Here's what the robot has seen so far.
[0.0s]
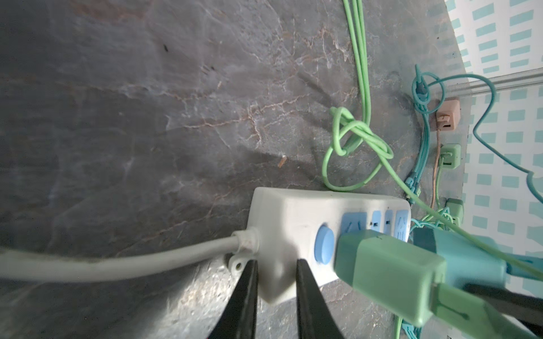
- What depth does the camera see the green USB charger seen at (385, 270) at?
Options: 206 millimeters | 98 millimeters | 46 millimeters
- 98 millimeters
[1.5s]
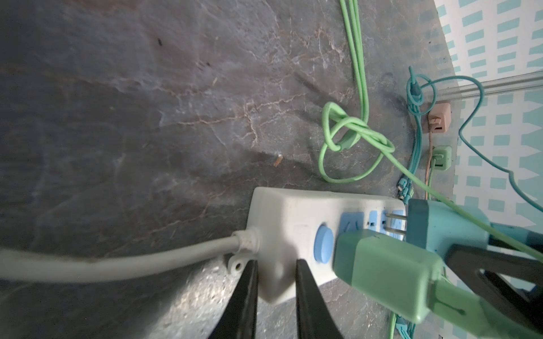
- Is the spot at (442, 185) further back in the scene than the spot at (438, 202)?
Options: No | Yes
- Yes
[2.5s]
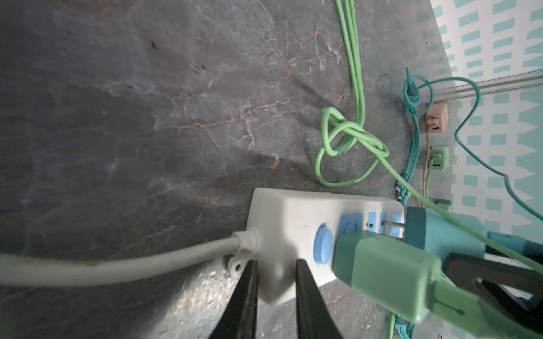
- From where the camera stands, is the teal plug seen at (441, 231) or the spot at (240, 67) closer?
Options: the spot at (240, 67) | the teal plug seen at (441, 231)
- the spot at (240, 67)
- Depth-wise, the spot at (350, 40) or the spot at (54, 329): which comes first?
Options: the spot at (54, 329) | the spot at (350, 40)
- the spot at (54, 329)
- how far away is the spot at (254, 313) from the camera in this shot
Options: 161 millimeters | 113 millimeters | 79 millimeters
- 79 millimeters
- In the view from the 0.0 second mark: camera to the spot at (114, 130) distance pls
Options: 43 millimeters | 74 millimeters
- 74 millimeters
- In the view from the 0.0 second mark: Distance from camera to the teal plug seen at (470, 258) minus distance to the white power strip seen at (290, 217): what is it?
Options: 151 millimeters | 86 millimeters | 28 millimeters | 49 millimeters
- 28 millimeters
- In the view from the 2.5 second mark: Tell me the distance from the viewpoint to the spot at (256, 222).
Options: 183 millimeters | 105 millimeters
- 105 millimeters
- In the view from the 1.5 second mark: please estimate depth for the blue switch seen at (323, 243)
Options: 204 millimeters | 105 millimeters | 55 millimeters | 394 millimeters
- 105 millimeters
